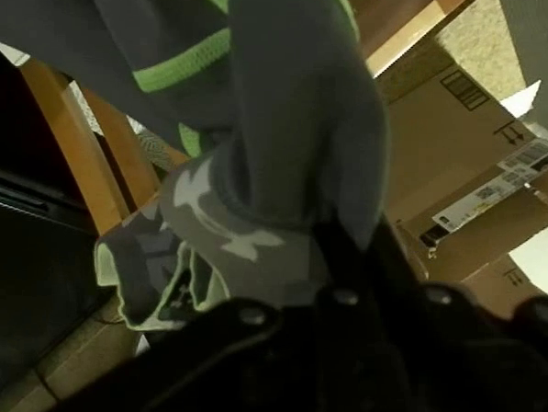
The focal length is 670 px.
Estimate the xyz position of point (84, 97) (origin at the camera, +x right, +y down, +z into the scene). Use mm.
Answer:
(-244, -140, 851)

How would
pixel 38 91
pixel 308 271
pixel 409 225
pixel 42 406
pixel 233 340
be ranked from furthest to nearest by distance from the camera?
pixel 42 406, pixel 409 225, pixel 38 91, pixel 308 271, pixel 233 340

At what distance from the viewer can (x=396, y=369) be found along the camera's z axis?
100 millimetres

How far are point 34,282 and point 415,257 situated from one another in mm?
563

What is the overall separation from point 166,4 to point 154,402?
118 millimetres

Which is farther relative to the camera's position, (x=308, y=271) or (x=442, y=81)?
(x=442, y=81)

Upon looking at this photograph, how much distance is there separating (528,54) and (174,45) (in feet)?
12.07

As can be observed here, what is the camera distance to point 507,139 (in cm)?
104.9

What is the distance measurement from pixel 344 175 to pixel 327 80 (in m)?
0.02

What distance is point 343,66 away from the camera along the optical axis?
155 millimetres

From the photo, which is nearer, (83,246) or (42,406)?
(83,246)

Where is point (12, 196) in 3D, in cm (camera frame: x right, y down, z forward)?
(-33.9, -1.3, 85.2)

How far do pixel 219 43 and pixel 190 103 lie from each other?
0.065 feet

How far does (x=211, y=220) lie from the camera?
0.17 m

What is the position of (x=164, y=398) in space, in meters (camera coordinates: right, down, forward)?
(-0.016, 0.028, 0.097)

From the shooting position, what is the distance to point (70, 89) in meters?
0.91

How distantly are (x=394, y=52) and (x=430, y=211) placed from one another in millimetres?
393

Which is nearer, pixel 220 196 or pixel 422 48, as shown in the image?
pixel 220 196

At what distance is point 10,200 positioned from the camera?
84.4 centimetres

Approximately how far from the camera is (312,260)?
0.15 meters

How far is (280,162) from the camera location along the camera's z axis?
0.527 ft

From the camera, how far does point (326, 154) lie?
0.526ft

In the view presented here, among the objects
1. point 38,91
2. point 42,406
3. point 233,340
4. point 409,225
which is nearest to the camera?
point 233,340
